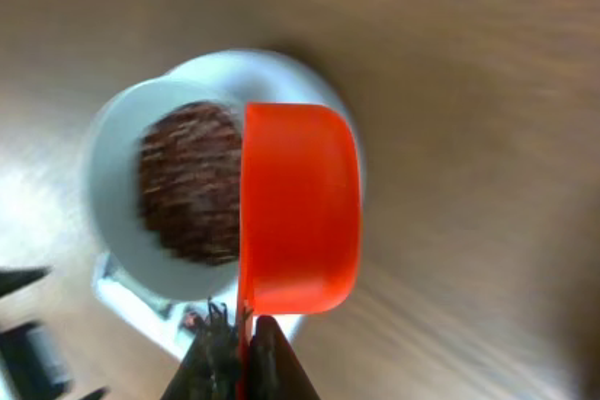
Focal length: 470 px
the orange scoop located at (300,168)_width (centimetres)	2.6
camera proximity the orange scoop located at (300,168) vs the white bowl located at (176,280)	orange scoop
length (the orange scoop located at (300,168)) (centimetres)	4.8
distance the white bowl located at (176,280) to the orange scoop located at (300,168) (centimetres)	18.5
